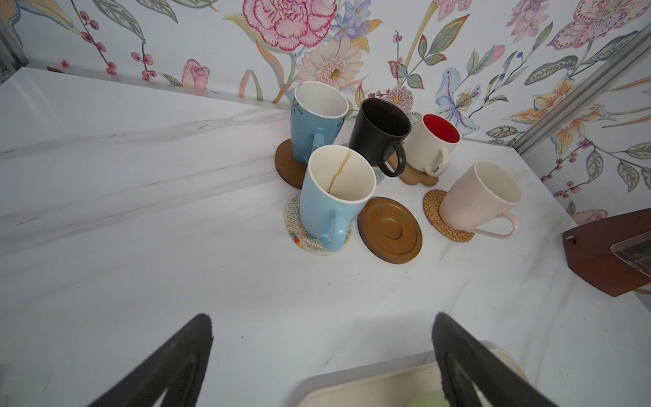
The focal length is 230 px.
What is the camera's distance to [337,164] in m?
0.297

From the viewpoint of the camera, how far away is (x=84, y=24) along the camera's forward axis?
369mm

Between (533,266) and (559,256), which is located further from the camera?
(559,256)

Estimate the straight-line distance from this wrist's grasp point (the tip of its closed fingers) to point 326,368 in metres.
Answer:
0.193

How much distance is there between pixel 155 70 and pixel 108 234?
32.6 centimetres

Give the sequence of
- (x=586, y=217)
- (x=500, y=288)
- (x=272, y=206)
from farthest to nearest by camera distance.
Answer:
(x=586, y=217), (x=500, y=288), (x=272, y=206)

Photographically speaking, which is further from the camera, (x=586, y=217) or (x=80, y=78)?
(x=586, y=217)

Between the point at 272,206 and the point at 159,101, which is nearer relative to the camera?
the point at 272,206

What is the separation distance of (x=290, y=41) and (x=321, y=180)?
291 mm

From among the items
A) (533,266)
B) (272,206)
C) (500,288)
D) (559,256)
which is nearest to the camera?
(272,206)

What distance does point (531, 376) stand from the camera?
0.304 metres

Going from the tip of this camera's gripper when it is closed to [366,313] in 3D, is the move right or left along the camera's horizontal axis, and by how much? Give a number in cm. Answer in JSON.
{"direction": "right", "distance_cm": 5.5}

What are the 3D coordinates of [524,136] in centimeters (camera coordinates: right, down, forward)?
(62.2, -17.7, 70.3)

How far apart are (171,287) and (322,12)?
0.461 meters

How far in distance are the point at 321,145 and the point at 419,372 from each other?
11.08 inches

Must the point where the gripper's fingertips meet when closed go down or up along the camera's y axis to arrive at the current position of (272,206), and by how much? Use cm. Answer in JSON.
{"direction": "up", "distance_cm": 3.9}

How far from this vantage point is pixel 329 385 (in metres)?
0.238

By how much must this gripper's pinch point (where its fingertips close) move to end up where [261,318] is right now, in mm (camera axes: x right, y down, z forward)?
(-69, 75, 160)

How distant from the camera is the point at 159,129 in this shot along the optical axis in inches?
14.24

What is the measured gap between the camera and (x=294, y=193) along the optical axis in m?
0.364

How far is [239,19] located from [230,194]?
29.1 centimetres

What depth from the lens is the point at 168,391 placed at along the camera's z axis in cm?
7.4

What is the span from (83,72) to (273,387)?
573 millimetres

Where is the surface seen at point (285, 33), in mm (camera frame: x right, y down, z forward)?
(-68, -284, 420)

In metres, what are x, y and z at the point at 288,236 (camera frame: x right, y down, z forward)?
(-0.047, 0.050, 0.319)

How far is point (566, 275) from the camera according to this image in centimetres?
43.6

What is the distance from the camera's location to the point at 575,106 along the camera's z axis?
600 millimetres
